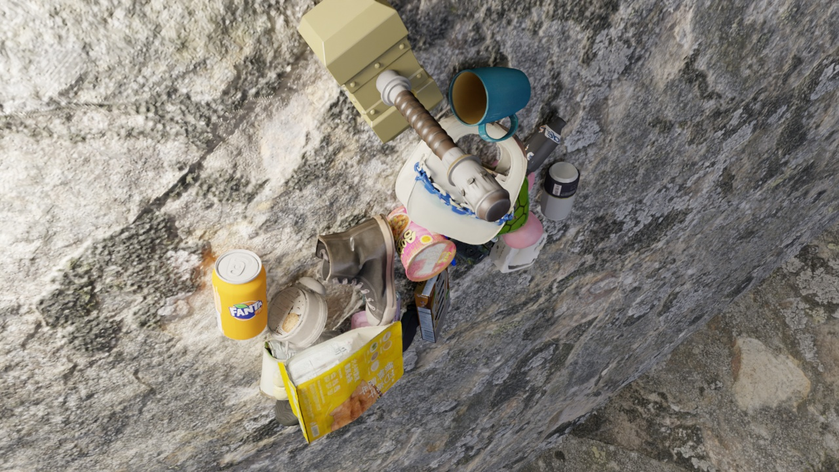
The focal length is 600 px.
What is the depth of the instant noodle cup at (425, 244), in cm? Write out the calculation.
Edge pixels: (386, 216), (451, 262)
Real span ~ 13.6 cm
Apparent span = sqrt((451 - 386)**2 + (262 - 216)**2) = 80 px
Depth = focal length * real span / apparent span = 600 * 13.6 / 80 = 102.0 cm
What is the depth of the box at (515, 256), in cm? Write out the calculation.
Edge pixels: (490, 254), (542, 248)
Real span ~ 11.2 cm
Apparent span = sqrt((542 - 490)**2 + (254 - 248)**2) = 52 px
Depth = focal length * real span / apparent span = 600 * 11.2 / 52 = 129.2 cm
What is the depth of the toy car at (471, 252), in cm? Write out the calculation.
Edge pixels: (453, 242), (489, 249)
Real span ~ 7.4 cm
Apparent span = sqrt((489 - 453)**2 + (249 - 242)**2) = 37 px
Depth = focal length * real span / apparent span = 600 * 7.4 / 37 = 120.0 cm
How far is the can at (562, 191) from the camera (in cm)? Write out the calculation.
Edge pixels: (565, 161), (552, 220)
Real span ~ 12.0 cm
Apparent span = sqrt((565 - 552)**2 + (220 - 161)**2) = 60 px
Depth = focal length * real span / apparent span = 600 * 12.0 / 60 = 120.0 cm
